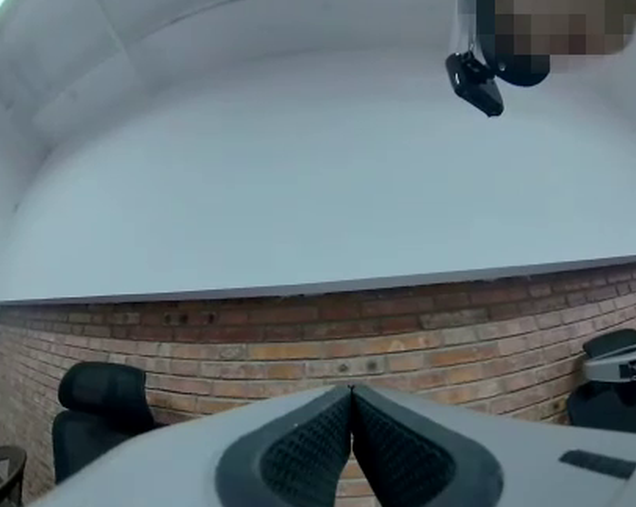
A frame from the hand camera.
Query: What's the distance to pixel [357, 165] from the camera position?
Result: about 82.8 cm
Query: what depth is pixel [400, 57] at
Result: about 130.6 cm
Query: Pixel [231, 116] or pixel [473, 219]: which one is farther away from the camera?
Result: pixel [231, 116]
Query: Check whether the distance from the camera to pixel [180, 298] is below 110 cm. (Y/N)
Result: Y
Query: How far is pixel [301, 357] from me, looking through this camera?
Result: about 68.5 cm
